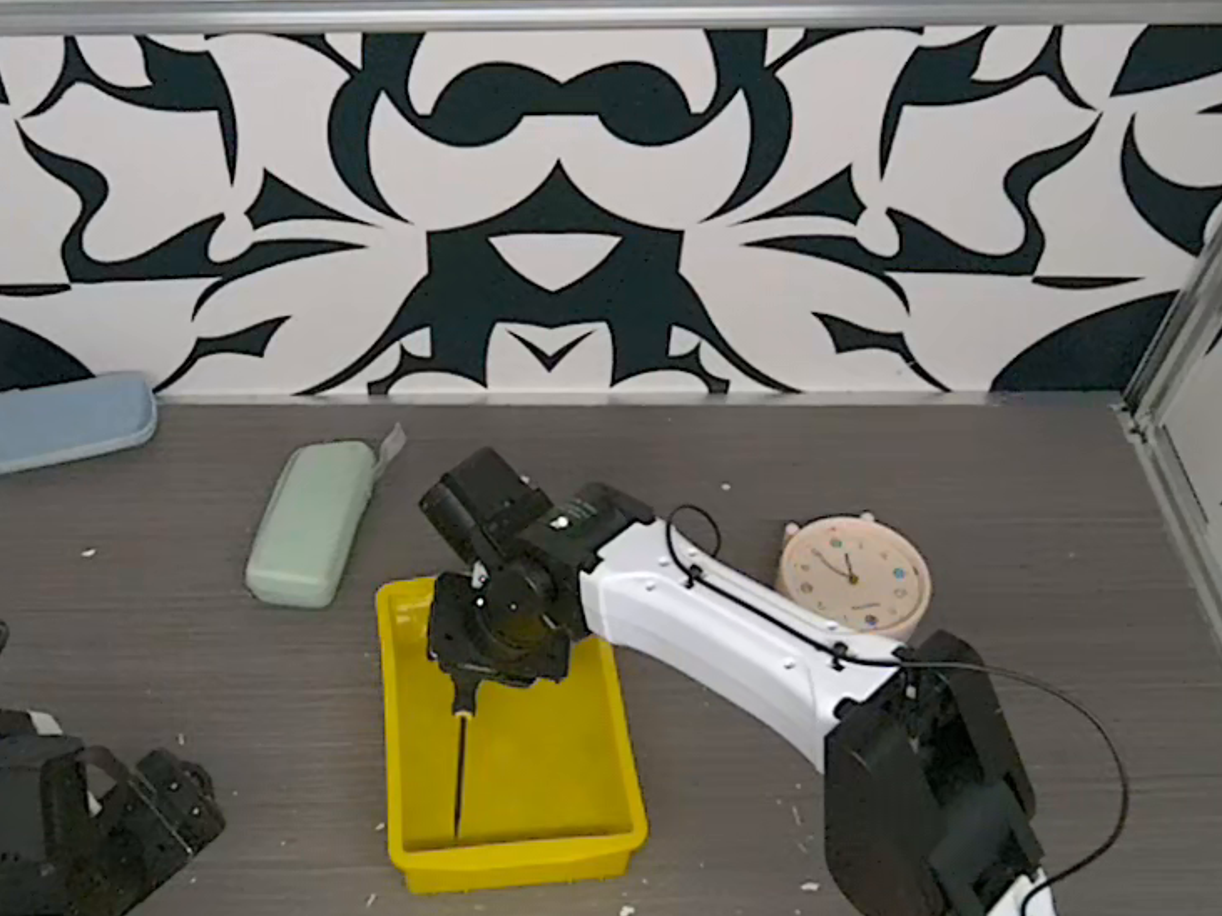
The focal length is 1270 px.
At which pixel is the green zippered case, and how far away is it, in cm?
(306, 539), 108.5 cm
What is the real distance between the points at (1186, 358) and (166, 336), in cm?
97.7
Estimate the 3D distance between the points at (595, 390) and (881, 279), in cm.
29.1
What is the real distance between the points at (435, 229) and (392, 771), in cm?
50.4
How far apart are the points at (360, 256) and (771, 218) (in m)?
0.372
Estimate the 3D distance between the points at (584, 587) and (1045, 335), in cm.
74.6
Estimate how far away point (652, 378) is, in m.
1.270
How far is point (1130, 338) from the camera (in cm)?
123.7
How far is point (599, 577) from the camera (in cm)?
70.0
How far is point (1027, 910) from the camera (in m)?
0.618
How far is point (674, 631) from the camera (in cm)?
67.6
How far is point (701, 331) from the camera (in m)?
1.222
